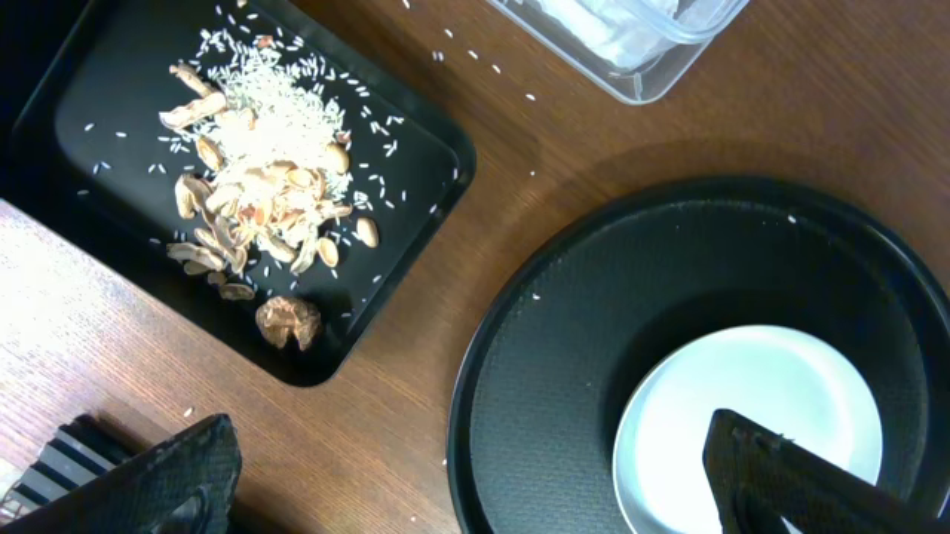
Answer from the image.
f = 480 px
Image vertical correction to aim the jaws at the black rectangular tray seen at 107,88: up
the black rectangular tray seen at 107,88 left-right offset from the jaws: left: 0.236 m
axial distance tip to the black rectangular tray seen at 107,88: 0.254 m
